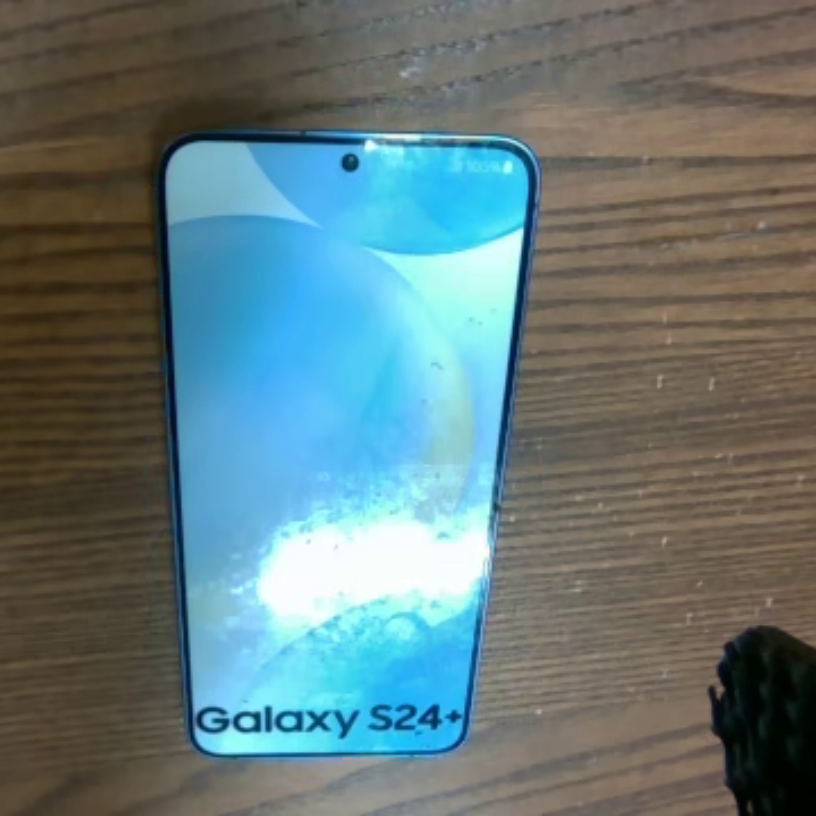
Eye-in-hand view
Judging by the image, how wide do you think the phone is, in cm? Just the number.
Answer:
7.5
